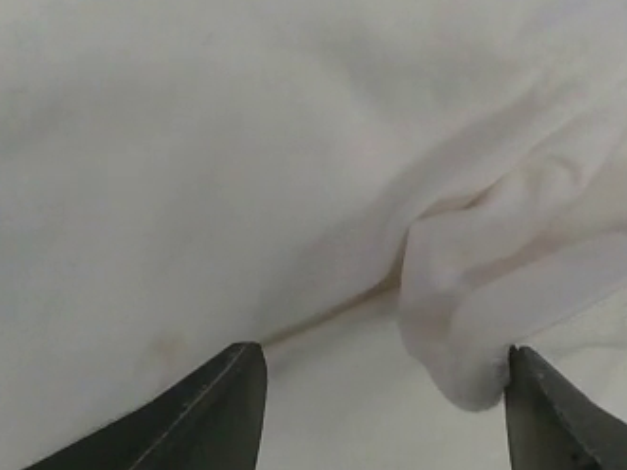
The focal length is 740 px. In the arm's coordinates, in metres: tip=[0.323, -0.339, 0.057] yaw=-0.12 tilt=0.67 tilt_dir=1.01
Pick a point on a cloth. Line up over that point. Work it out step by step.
Cloth: pixel (624, 63)
Spot straight below the gripper: (330, 287)
Gap right in the image: about 0.084 m
Gap up in the image: about 0.056 m
Image right, in the arm's axes = (cos(yaw), sin(yaw)) = (cos(-0.12), sin(-0.12)) = (0.993, -0.120)
Image up, in the arm's axes = (-sin(yaw), cos(yaw)) = (0.120, 0.993)
Move = gap right * image right + gap up * image up = 0.084 * (0.993, -0.120) + 0.056 * (0.120, 0.993) = (0.090, 0.046) m
Goal = tip + move = (0.323, -0.339) + (0.090, 0.046) = (0.413, -0.293) m
Length of the move = sqrt(0.090^2 + 0.046^2) = 0.101 m
Lined up already (within 0.02 m)? 0.101 >= 0.02, so no
